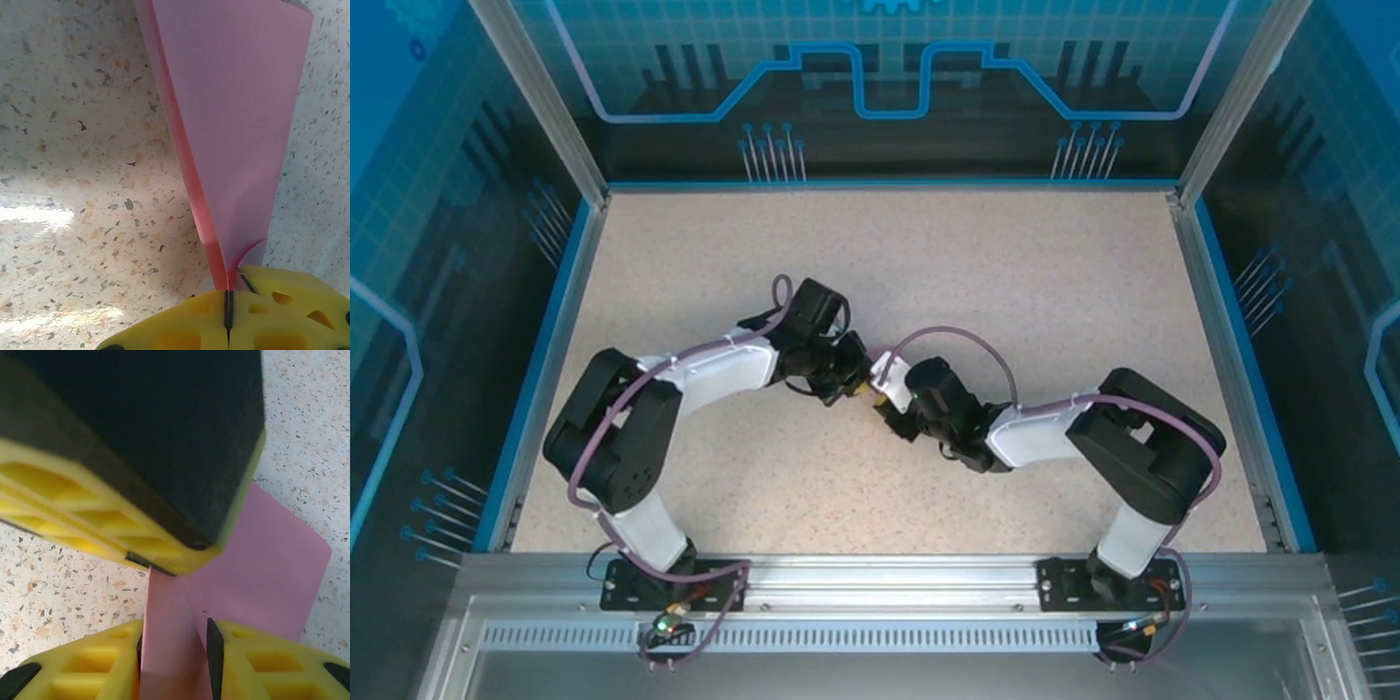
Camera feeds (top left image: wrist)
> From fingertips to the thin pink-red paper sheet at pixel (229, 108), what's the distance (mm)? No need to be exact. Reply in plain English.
Something like 72 millimeters.
